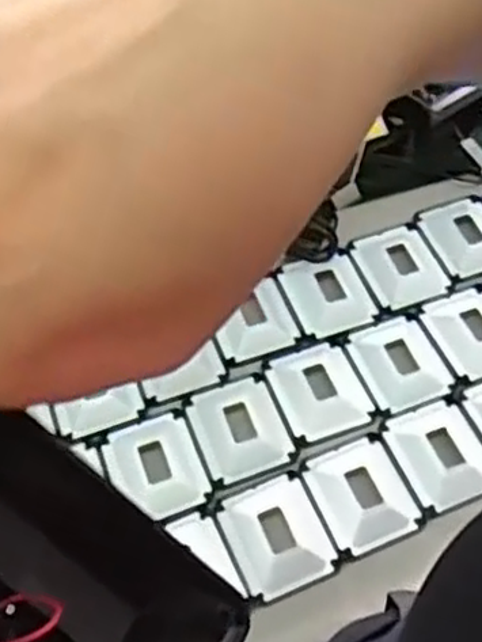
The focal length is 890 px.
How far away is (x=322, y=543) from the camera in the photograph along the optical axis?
0.636 metres

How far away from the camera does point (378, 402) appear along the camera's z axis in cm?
69.3

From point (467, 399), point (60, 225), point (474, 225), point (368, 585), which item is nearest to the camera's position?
point (60, 225)

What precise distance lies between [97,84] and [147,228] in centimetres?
2.1

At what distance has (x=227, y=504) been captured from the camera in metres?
0.650

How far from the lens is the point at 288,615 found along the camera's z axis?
59.7 centimetres

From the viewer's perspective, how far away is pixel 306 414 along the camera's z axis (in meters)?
0.681

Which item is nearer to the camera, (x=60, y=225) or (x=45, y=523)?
(x=60, y=225)

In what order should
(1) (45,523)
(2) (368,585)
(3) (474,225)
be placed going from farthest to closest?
(3) (474,225) → (2) (368,585) → (1) (45,523)

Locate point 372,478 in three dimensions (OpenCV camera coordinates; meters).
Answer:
(0.097, 0.116, 0.667)

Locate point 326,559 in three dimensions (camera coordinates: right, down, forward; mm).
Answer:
(59, 165, 630)

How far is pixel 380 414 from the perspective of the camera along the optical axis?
689 mm

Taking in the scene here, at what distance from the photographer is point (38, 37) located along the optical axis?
0.399 ft

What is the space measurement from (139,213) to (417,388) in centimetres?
60.3

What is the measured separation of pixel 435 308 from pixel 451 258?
2.24 inches

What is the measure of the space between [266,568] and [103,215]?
1.756ft

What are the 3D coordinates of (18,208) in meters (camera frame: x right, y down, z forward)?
(-0.027, -0.014, 0.109)

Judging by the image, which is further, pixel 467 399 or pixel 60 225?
pixel 467 399

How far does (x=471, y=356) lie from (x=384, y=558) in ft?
0.611

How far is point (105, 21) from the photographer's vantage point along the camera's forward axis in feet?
0.404

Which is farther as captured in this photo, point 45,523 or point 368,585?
point 368,585

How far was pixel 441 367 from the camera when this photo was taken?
2.334 ft

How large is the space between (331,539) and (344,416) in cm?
9.5
